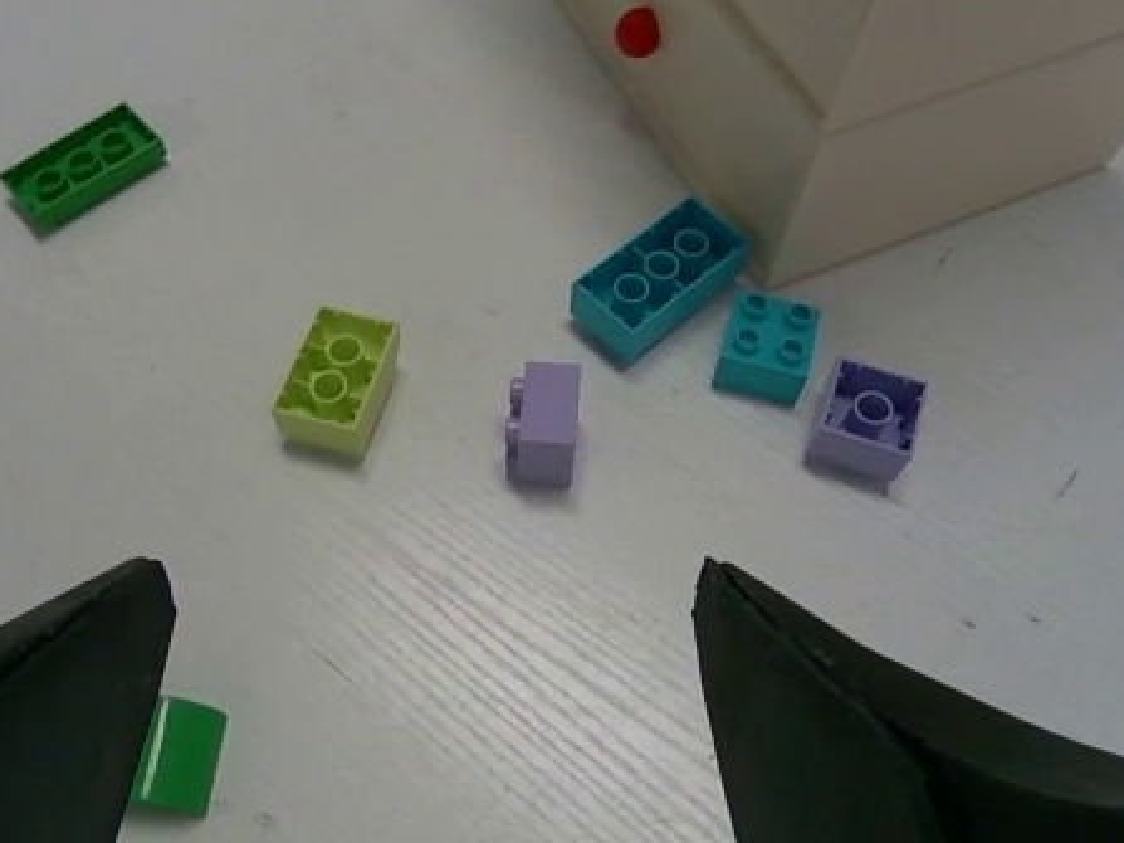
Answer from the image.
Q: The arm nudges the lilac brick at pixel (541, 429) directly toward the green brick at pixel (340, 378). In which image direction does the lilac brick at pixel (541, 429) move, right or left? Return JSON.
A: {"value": "left"}
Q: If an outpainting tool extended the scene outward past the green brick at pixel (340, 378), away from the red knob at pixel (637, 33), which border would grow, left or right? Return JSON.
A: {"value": "left"}
